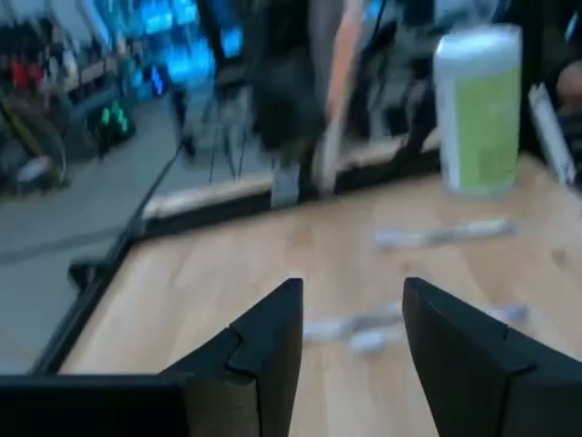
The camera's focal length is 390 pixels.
Is pixel (118, 107) less than 200 centimetres out from the lens? (Y/N)
N
If you measured straight from pixel (85, 209) to pixel (564, 242) with a ruler, what would you get? In centimetres, please.
355.5 centimetres
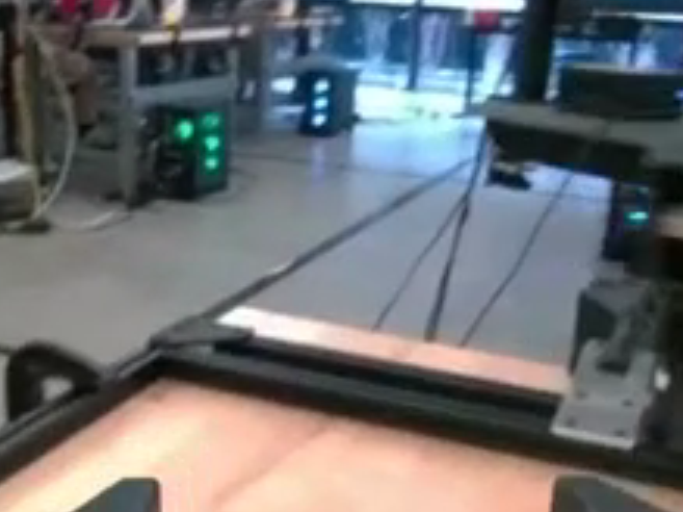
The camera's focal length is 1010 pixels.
Is pixel (344, 282) less than 800 centimetres out from the lens? (Y/N)
Y
If you measured straight from pixel (382, 435) to pixel (113, 129) with a ruler, what would you get? In centimetres, please.
431.9 centimetres
